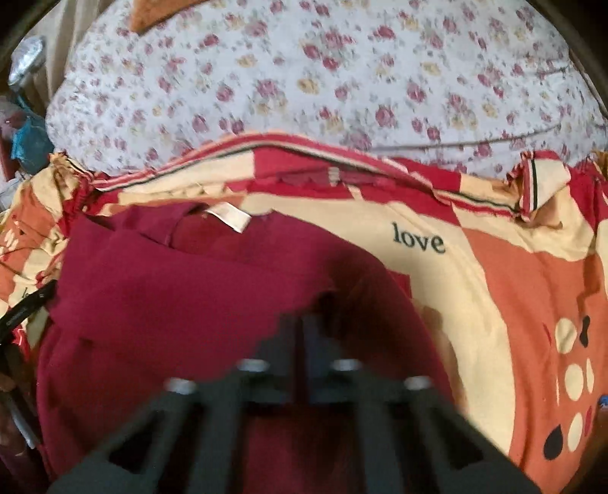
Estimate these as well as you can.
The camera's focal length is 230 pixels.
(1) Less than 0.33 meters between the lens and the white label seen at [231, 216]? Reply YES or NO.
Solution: YES
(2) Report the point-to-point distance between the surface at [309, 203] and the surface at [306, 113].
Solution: Best guess: 0.124 meters.
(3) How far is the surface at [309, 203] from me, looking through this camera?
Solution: Depth: 0.246 meters.
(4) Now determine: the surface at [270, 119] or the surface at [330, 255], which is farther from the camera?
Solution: I'd go with the surface at [270, 119].
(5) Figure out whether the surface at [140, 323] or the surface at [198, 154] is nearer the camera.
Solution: the surface at [140, 323]
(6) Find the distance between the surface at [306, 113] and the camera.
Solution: The camera is 0.252 meters from the surface at [306, 113].
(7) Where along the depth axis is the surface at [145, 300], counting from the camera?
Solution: I'd estimate 0.152 meters.
